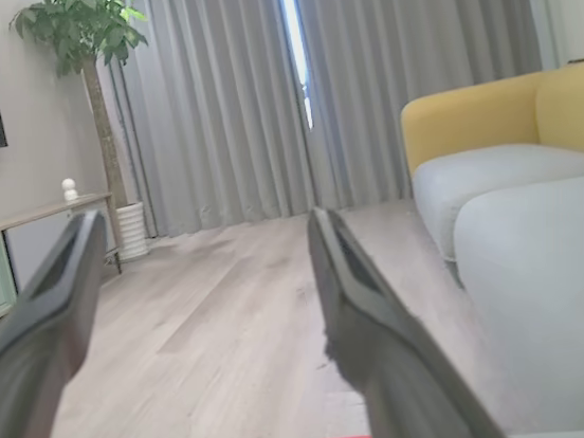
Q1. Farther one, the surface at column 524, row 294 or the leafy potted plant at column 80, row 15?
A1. the leafy potted plant at column 80, row 15

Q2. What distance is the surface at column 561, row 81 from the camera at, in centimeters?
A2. about 235 cm

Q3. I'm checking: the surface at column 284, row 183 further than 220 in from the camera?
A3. no

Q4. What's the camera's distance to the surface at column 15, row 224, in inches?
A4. about 83 in

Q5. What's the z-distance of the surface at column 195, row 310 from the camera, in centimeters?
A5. about 213 cm

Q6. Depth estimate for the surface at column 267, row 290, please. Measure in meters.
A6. about 2.24 m

